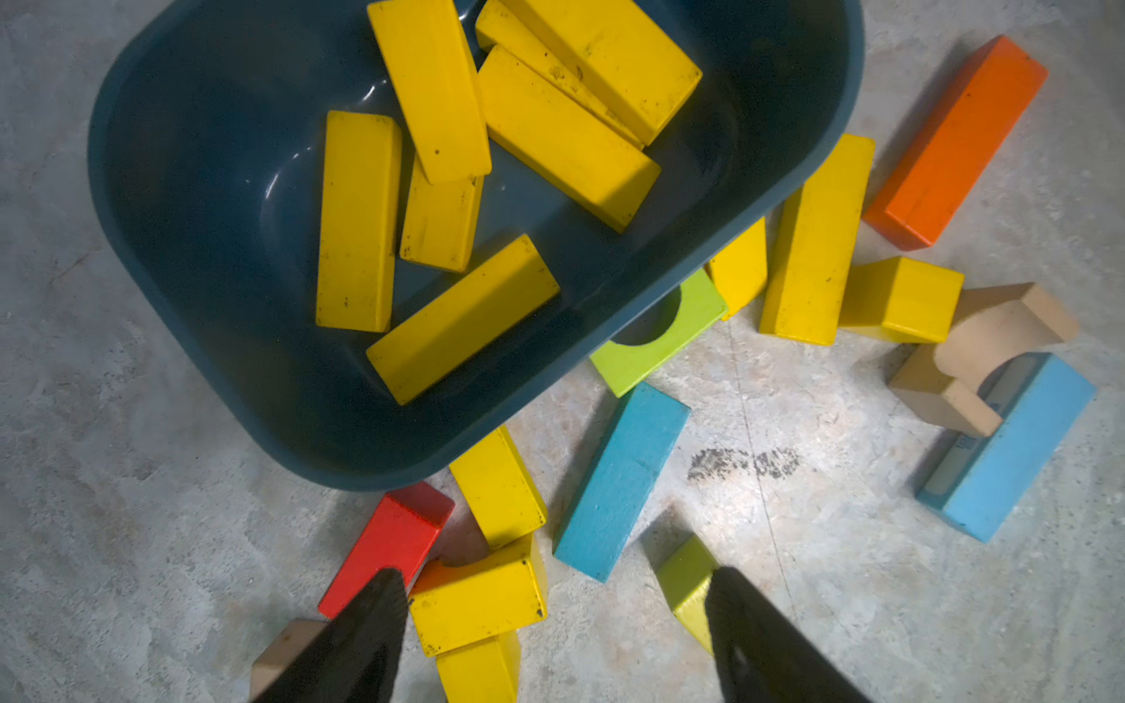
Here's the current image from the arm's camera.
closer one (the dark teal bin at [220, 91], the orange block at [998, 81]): dark teal bin
